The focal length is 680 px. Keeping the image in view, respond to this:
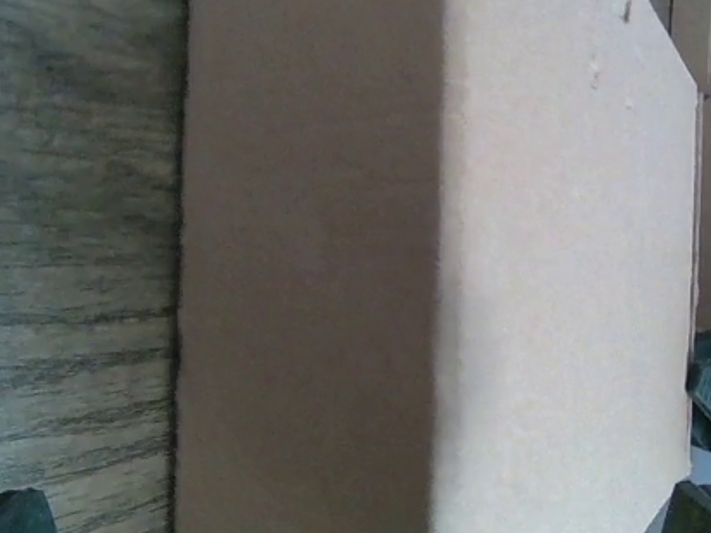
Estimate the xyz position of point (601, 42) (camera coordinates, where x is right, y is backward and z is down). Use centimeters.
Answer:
(6.4, -17.6, -5.8)

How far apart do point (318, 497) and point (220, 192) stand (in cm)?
6.1

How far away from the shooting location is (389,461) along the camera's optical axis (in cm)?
10.8

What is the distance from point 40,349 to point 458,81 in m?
0.08

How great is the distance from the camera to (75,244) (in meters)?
0.12

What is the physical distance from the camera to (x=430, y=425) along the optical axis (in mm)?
104

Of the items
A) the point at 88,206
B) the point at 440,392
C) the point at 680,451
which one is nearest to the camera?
the point at 440,392

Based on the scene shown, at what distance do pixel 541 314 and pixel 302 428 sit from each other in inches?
2.18

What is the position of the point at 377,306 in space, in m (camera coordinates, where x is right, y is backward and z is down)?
(0.004, -0.111, 0.006)

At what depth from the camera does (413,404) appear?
106mm

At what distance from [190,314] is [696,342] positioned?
0.30 m

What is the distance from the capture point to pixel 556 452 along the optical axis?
0.492 feet

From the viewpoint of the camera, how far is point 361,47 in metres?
0.11

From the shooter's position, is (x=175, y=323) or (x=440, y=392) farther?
(x=175, y=323)

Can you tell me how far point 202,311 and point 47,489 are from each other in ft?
0.14

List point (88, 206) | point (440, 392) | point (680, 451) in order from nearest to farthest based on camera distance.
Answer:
1. point (440, 392)
2. point (88, 206)
3. point (680, 451)

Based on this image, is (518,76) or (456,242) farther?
(518,76)

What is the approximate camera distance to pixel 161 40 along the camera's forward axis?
0.14 metres

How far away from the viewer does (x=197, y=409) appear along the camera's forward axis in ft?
0.44

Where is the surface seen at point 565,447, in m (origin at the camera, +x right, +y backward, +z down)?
(0.049, -0.156, 0.042)

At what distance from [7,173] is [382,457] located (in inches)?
3.06

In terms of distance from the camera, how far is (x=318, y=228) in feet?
0.39
